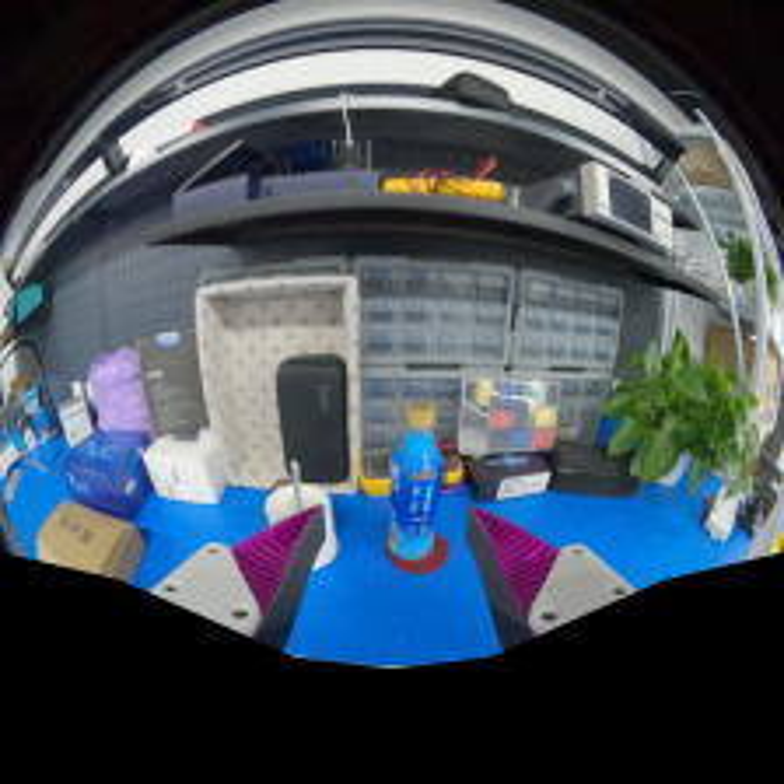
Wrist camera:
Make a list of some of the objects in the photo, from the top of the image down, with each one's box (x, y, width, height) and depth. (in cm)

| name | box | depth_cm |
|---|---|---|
| clear plastic organizer box | [354, 256, 160, 108] | 50.5 |
| clear plastic organizer box | [511, 273, 112, 95] | 51.5 |
| black case | [276, 354, 74, 129] | 43.8 |
| clear plastic organizer box | [360, 368, 106, 80] | 55.6 |
| clear plastic organizer box | [546, 371, 66, 73] | 58.7 |
| clear plastic organizer box | [458, 374, 102, 81] | 51.5 |
| blue plastic bottle | [388, 402, 56, 158] | 31.2 |
| white box | [144, 430, 84, 74] | 41.4 |
| black case | [550, 441, 90, 56] | 44.8 |
| yellow multimeter | [360, 448, 32, 49] | 52.3 |
| white cylindrical holder | [266, 483, 74, 87] | 37.0 |
| red round coaster | [385, 532, 67, 42] | 37.6 |

